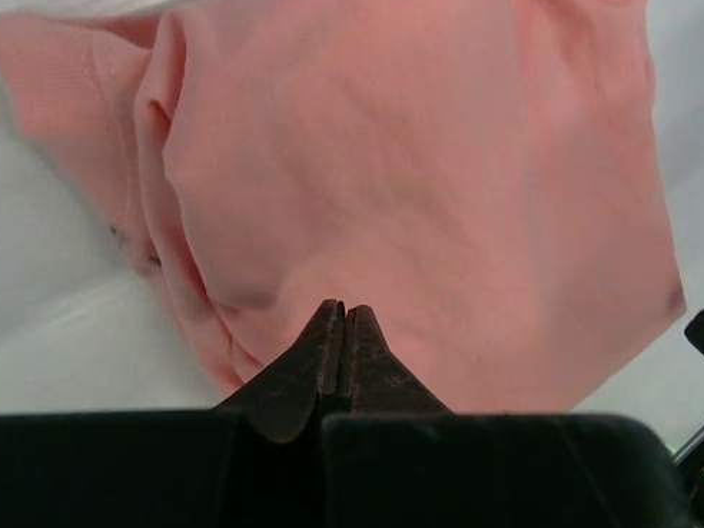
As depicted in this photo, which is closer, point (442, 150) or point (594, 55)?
point (442, 150)

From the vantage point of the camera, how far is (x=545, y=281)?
18.8cm

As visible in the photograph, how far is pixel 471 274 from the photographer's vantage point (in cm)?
17.7

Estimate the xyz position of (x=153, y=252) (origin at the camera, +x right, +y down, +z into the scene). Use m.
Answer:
(-0.053, -0.003, 0.152)

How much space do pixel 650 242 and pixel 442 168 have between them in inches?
4.05

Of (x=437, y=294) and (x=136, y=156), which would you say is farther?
(x=437, y=294)

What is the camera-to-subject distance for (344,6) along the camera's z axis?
0.137 metres

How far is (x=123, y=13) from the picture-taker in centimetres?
14.0

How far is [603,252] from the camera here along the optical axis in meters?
0.202

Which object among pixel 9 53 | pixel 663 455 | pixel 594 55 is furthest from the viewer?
pixel 594 55

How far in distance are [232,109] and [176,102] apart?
0.040 feet

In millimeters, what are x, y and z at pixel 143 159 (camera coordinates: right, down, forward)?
(-47, -24, 128)

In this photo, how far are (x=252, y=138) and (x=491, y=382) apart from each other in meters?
0.117

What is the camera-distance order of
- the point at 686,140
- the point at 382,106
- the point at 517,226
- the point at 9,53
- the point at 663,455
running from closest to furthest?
the point at 663,455 → the point at 9,53 → the point at 382,106 → the point at 517,226 → the point at 686,140

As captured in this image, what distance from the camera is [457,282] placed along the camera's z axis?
0.584ft

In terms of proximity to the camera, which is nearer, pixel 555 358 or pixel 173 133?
pixel 173 133

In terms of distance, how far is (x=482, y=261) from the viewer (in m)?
0.174

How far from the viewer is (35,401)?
16.6cm

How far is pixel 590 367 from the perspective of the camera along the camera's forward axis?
21.7 cm

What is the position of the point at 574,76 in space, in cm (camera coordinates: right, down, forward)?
(8.1, -6.8, 19.7)

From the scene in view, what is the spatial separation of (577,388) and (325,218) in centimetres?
13.0

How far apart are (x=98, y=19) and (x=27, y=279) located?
2.79 inches
